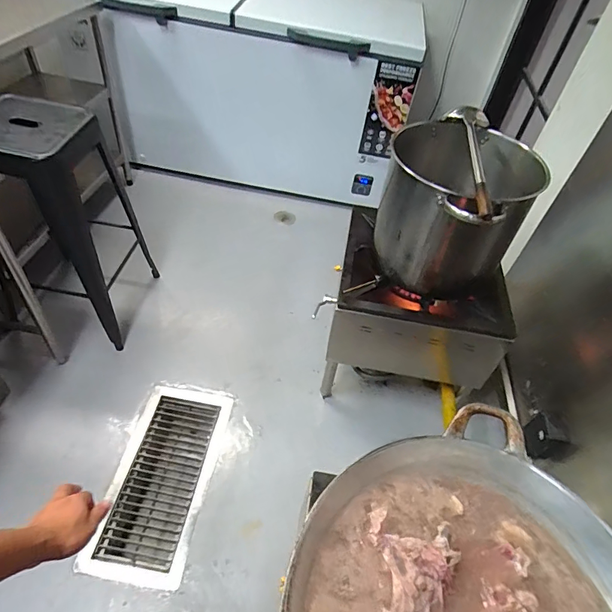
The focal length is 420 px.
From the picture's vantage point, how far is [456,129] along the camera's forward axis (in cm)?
117.5

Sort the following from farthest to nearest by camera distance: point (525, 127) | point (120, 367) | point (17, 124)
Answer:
point (525, 127)
point (120, 367)
point (17, 124)

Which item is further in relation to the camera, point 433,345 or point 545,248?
point 545,248

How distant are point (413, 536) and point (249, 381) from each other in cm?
99.7

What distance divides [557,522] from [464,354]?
613 millimetres

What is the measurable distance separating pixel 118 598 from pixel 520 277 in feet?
5.541

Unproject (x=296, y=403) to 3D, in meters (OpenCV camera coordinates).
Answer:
(-0.034, 0.355, 1.539)

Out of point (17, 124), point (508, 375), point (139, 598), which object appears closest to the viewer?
point (139, 598)

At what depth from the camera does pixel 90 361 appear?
1.670 m

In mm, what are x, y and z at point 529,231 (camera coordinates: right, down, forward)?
(860, -287, 1632)

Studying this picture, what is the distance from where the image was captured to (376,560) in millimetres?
654

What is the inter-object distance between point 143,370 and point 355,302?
931 mm

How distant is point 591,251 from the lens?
1.501 metres

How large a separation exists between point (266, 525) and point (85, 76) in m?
2.475

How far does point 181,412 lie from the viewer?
150.4cm

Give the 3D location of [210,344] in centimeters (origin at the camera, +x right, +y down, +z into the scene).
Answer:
(-38.2, 15.2, 170.0)

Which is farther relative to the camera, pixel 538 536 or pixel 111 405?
pixel 111 405

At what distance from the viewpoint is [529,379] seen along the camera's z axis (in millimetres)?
1431

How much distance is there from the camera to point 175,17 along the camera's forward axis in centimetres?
194.2

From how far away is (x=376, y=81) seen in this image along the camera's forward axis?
6.242 feet

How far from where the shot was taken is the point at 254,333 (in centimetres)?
171.0

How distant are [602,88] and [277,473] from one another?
1582 mm

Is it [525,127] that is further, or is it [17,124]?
[525,127]
